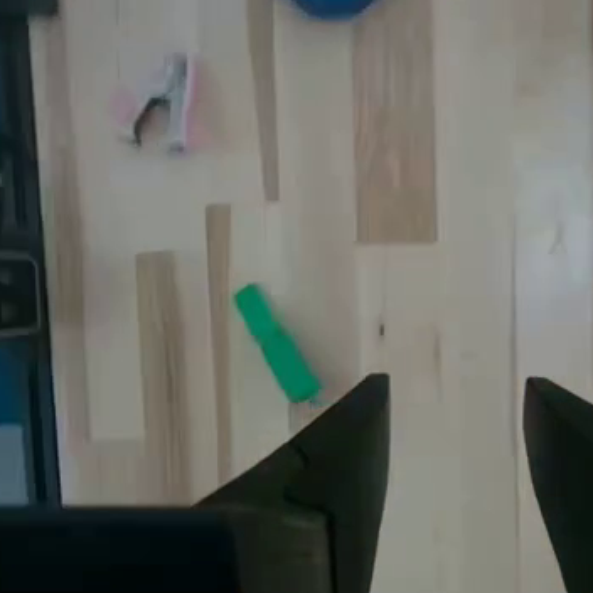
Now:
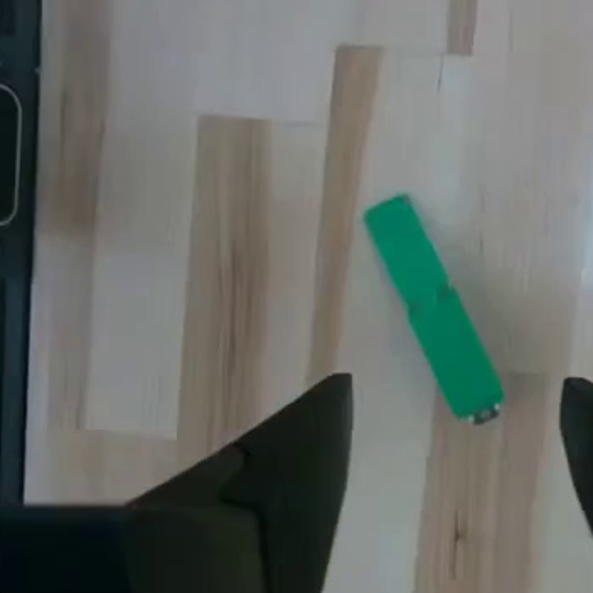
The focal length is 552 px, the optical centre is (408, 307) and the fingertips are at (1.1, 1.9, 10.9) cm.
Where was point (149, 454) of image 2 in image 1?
[130, 449]
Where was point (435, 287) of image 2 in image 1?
[272, 330]
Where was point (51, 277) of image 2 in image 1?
[62, 353]
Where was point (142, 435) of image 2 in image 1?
[125, 439]
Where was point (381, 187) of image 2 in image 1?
[240, 281]
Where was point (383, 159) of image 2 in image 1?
[239, 265]
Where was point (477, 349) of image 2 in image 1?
[299, 363]
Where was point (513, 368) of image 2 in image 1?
[328, 371]
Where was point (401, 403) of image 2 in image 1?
[268, 398]
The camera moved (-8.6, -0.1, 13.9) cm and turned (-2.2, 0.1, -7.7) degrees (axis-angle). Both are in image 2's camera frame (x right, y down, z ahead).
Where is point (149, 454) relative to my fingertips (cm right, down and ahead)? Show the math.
In image 1: (130, 449)
Lens distortion: small
Corrected for the turn = (130, 449) rotated by (2.2, -0.1, 7.7) degrees = (116, 389)
Parallax in y = 389 - 454 = -65 px
Pixels from centre = 389 - 307 = 82 px
Depth = (focal length * move down - pixels from centre * move ahead) / parallax = (552 * (-0.1) - 82 * 13.9) / (-65) = (-55.2 - 1139.8) / (-65) = -1195 / (-65) = 18.4 cm
Right of the camera = (x - centre x) * depth / focal length = (149 - 408) * 18.4 / 552 = -8.6 cm
Down from the camera = (y - centre y) * depth / focal length = (454 - 307) * 18.4 / 552 = 4.9 cm
From the fingertips = (right, down, depth) - fingertips = (-8.6, 4.9, 18.4) - (1.1, 1.9, 10.9) = (-9.7, 3.0, 7.5) cm
Between the fingers? no
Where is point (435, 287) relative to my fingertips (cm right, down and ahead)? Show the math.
In image 1: (272, 330)
Lens distortion: small
Corrected for the turn = (272, 330) rotated by (2.2, -0.1, 7.7) degrees = (271, 290)
Parallax in x = 271 - 435 = -164 px
Pixels from centre = 271 - 408 = -137 px
Depth = (focal length * move right - pixels from centre * move ahead) / parallax = (552 * (-8.6) - (-137) * 13.9) / (-164) = (-4747.2 - (-1904.3)) / (-164) = -2842.9 / (-164) = 17.3 cm
Right of the camera = (x - centre x) * depth / focal length = (435 - 408) * 17.3 / 552 = 0.8 cm
Down from the camera = (y - centre y) * depth / focal length = (287 - 307) * 17.3 / 552 = -0.6 cm
From the fingertips = (right, down, depth) - fingertips = (0.8, -0.6, 17.3) - (1.1, 1.9, 10.9) = (-0.3, -2.5, 6.4) cm
Between the fingers? no
